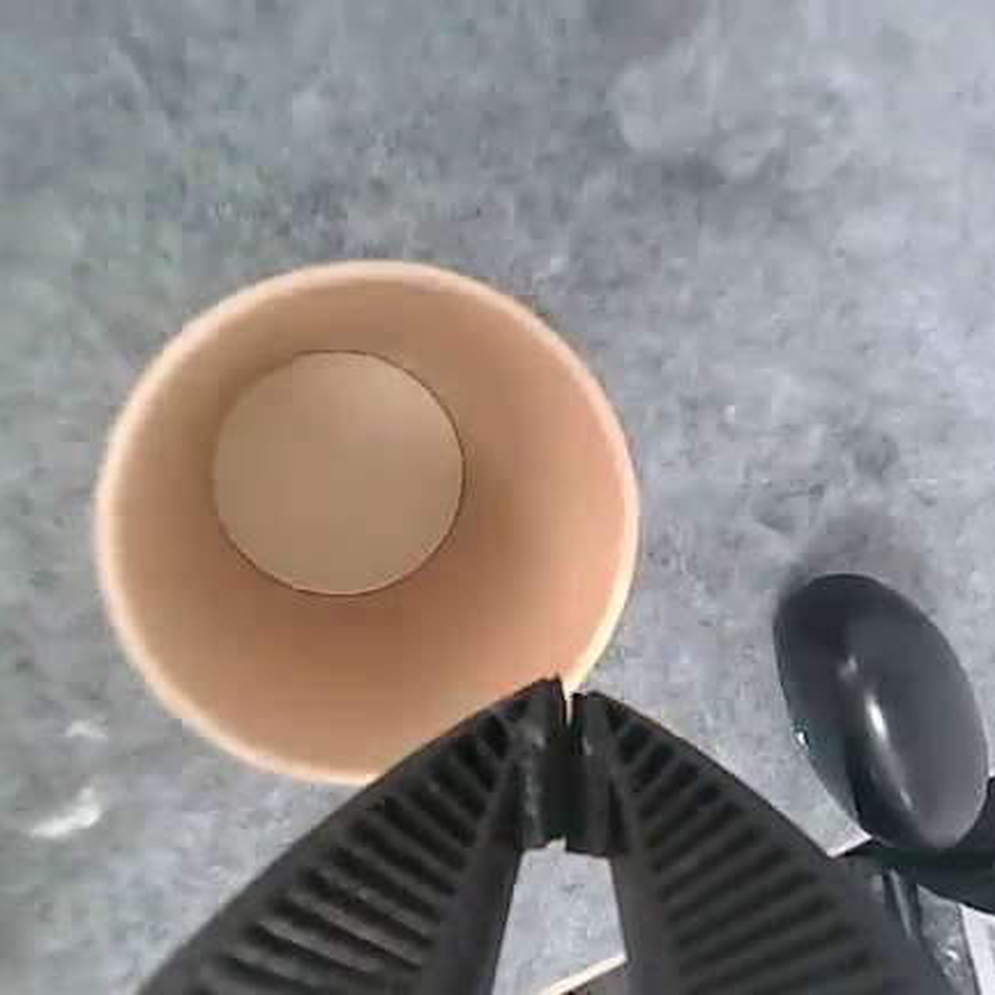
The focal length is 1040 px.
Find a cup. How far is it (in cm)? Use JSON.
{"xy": [365, 519], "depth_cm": 22.7}
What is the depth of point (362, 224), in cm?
22.1
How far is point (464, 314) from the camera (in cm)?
15.5
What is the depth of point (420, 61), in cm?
22.0
